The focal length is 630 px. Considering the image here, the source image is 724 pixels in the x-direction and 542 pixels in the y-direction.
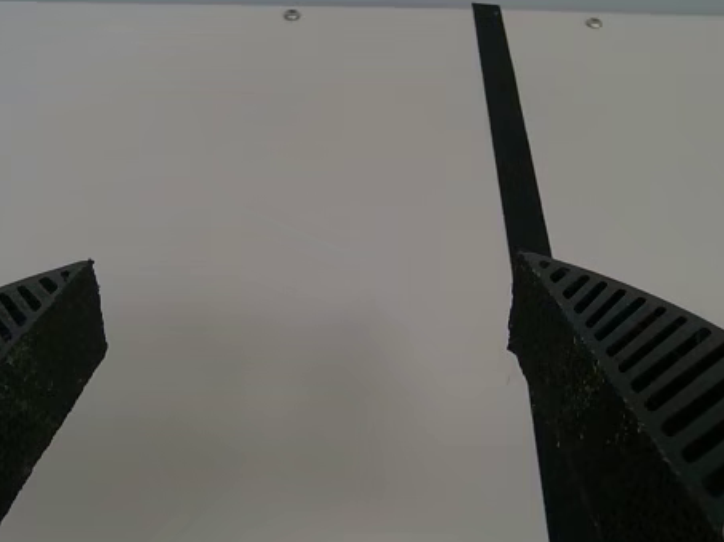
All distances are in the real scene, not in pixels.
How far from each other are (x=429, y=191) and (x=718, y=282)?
6.84 inches

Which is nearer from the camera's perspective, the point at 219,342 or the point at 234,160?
the point at 219,342

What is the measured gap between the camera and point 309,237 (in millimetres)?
372

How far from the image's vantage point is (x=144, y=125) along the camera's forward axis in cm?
43.9

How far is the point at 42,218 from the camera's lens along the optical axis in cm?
37.8

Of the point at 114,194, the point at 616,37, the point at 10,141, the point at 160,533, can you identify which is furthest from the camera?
the point at 616,37

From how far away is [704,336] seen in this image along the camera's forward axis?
88 millimetres

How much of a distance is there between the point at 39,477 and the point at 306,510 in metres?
0.121

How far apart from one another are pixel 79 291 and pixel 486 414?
22.9 centimetres

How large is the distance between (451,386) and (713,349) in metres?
0.230

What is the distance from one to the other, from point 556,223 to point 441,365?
128 millimetres

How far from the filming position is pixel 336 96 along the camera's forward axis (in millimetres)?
463

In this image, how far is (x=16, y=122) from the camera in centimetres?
44.0

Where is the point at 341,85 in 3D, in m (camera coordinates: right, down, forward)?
(-0.016, -0.139, 0.472)

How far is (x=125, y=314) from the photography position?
33.3cm

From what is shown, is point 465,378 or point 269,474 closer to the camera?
point 269,474

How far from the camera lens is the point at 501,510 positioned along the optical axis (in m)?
0.270

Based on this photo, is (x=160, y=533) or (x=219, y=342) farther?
(x=219, y=342)

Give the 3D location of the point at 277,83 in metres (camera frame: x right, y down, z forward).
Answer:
(-0.064, -0.140, 0.472)

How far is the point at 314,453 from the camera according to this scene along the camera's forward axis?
0.935ft

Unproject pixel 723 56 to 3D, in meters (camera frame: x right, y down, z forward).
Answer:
(0.287, -0.170, 0.506)

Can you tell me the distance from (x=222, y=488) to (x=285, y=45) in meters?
0.362

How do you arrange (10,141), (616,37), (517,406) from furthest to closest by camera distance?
(616,37) → (10,141) → (517,406)
